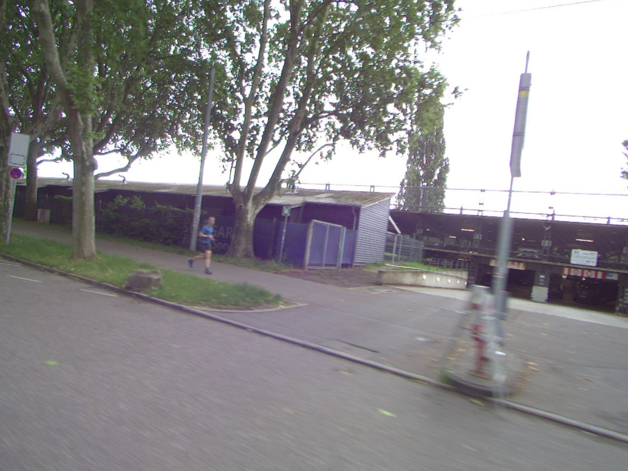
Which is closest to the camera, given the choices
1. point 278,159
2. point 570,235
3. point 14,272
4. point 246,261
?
point 14,272

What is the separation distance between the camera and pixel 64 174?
145 feet

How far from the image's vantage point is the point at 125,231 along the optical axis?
81.1ft

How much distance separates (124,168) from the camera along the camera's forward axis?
91.6ft

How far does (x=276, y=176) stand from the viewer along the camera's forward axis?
64.9ft

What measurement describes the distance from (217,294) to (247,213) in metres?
9.60

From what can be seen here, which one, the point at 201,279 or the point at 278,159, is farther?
the point at 278,159

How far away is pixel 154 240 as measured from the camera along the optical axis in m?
23.1

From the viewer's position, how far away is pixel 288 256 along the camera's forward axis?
18.2m

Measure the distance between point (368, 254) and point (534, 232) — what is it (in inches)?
855

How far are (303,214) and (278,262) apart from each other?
7182mm

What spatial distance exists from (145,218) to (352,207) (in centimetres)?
1286

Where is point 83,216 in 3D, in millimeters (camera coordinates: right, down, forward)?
(-7167, -557, 12137)

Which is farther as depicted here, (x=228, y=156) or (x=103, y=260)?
(x=228, y=156)

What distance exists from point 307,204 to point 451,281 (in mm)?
11401

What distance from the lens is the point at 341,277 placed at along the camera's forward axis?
1674 cm

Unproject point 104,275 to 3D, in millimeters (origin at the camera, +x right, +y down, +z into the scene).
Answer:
(-5413, 997, 10084)

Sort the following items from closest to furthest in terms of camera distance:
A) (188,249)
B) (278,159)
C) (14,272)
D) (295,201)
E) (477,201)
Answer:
1. (14,272)
2. (278,159)
3. (188,249)
4. (295,201)
5. (477,201)

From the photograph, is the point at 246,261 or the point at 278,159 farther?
the point at 278,159

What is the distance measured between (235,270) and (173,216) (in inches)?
354

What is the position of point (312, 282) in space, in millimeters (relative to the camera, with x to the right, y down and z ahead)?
(-55, 1641, 14068)

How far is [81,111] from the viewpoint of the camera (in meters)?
11.1

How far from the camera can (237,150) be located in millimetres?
20929
